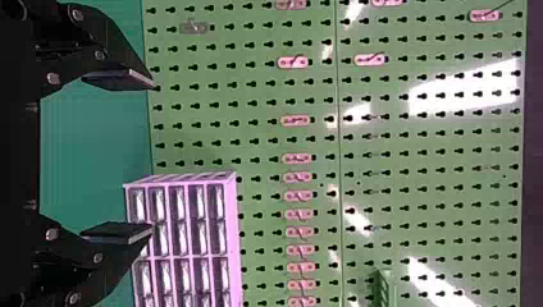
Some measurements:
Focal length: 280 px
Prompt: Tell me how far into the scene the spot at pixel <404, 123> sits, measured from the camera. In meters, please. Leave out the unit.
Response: 0.731

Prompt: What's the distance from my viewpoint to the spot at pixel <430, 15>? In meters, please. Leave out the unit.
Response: 0.712

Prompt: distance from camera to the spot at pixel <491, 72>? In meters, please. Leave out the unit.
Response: 0.723

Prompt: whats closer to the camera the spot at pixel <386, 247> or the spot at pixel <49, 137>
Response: spot at pixel <49, 137>

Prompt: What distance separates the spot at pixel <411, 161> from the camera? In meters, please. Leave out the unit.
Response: 0.739

